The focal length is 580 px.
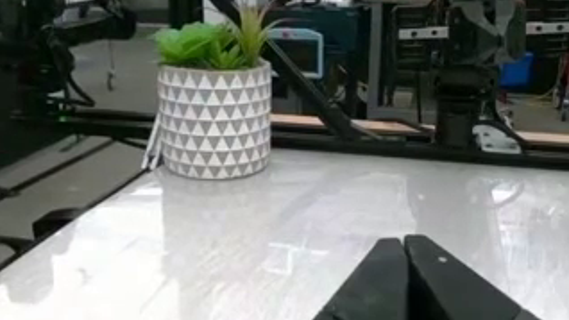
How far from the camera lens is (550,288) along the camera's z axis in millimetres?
437

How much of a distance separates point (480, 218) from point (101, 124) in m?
0.550

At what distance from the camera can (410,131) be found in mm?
786

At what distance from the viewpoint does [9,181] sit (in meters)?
3.064

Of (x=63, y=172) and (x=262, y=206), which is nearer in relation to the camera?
(x=262, y=206)

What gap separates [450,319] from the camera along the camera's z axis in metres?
0.071

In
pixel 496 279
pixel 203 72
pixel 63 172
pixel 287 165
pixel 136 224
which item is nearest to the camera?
pixel 496 279

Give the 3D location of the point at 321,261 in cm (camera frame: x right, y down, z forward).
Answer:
(3.1, 8.5, 48.2)

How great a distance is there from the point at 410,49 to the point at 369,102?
7.942ft

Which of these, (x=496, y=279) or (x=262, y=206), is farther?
(x=262, y=206)

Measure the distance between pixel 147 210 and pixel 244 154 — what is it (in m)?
0.131

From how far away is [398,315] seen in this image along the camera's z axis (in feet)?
0.234

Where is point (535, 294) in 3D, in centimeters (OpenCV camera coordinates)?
(19.5, 10.4, 42.9)

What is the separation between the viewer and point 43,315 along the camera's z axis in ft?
1.355

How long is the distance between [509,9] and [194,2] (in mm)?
395

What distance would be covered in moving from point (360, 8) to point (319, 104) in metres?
2.179

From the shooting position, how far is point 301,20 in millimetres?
2772

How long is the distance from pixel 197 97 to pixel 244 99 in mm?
50

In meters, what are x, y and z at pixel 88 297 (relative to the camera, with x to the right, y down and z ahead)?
(-0.141, 0.100, 0.434)

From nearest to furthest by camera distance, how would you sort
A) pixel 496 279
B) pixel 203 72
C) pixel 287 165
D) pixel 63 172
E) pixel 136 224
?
pixel 496 279
pixel 136 224
pixel 203 72
pixel 287 165
pixel 63 172

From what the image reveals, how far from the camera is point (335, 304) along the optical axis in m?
0.075

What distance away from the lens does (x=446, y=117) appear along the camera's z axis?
0.728m

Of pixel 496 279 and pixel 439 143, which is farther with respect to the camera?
pixel 439 143
